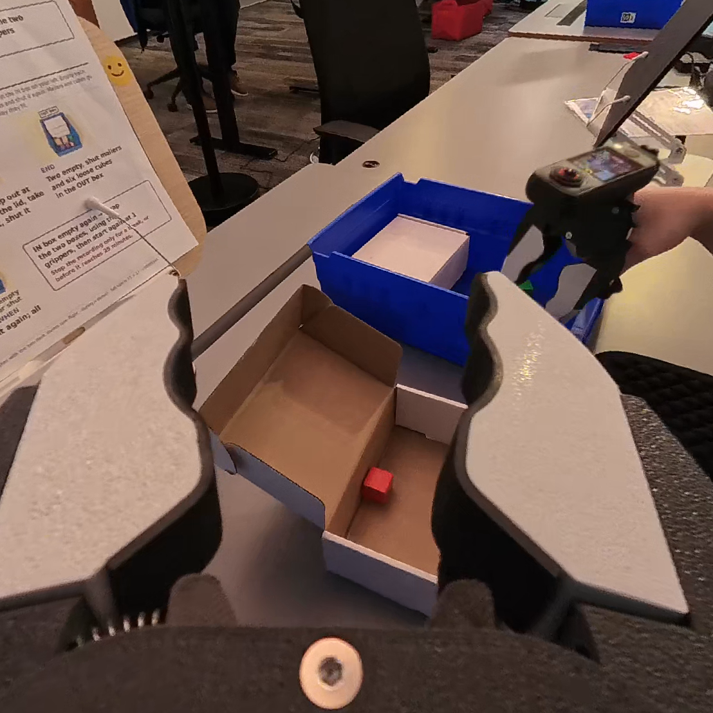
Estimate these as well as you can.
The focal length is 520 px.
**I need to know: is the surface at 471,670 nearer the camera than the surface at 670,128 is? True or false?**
True.

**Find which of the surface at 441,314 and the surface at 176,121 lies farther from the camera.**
The surface at 176,121, by depth.

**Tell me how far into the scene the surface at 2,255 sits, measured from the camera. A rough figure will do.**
It's 36 cm away.

